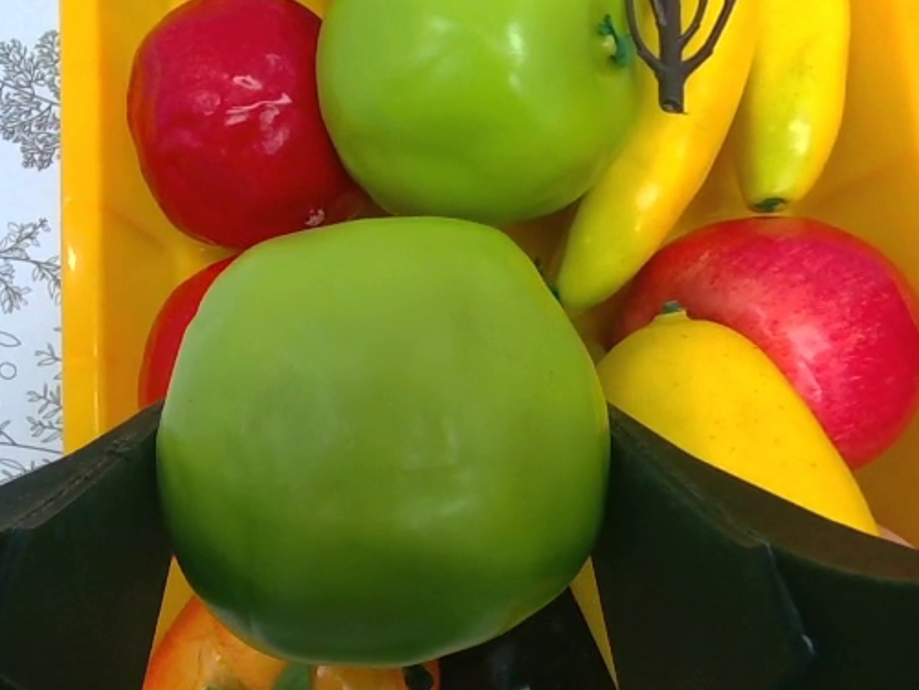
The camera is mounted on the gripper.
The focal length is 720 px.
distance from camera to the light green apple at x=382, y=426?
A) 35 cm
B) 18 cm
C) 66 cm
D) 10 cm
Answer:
D
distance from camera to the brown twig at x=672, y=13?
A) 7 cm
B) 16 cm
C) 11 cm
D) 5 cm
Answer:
B
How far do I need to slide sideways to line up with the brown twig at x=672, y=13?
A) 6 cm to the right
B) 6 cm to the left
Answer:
A
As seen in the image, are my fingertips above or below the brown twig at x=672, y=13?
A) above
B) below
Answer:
B
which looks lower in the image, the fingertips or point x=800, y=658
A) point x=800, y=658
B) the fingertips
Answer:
A
